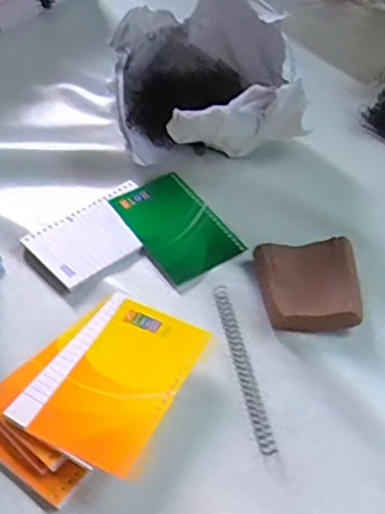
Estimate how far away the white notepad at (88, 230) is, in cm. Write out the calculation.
Edge pixels: (24, 248), (137, 187)
Physical size ≈ 12.2 cm
Apparent size = sqrt((137 - 24)^2 + (248 - 187)^2) = 128 px
Focal length ≈ 600 px
Depth = focal length * physical size / apparent size = 600 * 12.2 / 128 = 57.2 cm
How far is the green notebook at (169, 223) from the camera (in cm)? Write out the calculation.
Edge pixels: (145, 182), (208, 271)
Physical size ≈ 10.5 cm
Apparent size = sqrt((208 - 145)^2 + (271 - 182)^2) = 109 px
Depth = focal length * physical size / apparent size = 600 * 10.5 / 109 = 57.8 cm
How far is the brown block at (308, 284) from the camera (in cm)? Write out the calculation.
Edge pixels: (257, 282), (359, 282)
Physical size ≈ 8.9 cm
Apparent size = 359 - 257 = 102 px
Depth = focal length * physical size / apparent size = 600 * 8.9 / 102 = 52.4 cm
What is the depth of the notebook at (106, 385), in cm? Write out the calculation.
Edge pixels: (150, 308), (63, 453)
Physical size ≈ 12.5 cm
Apparent size = sqrt((150 - 63)^2 + (453 - 308)^2) = 169 px
Depth = focal length * physical size / apparent size = 600 * 12.5 / 169 = 44.4 cm
